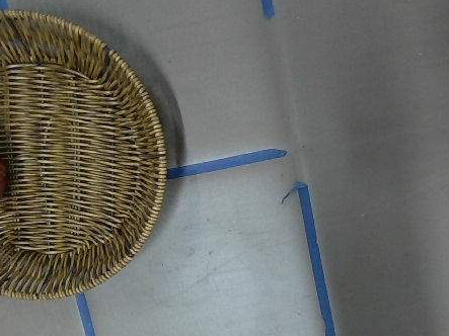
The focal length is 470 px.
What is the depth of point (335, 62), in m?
0.431
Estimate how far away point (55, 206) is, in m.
0.448
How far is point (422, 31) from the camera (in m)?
0.426
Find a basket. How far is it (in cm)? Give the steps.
Location: (58, 103)
Endpoints: (66, 21), (66, 296)
Size in pixels = 296 - 21 = 275 px
Actual size ≈ 23.9 cm
Distance = focal length * actual size / size in pixels = 470 * 23.9 / 275 = 40.8 cm
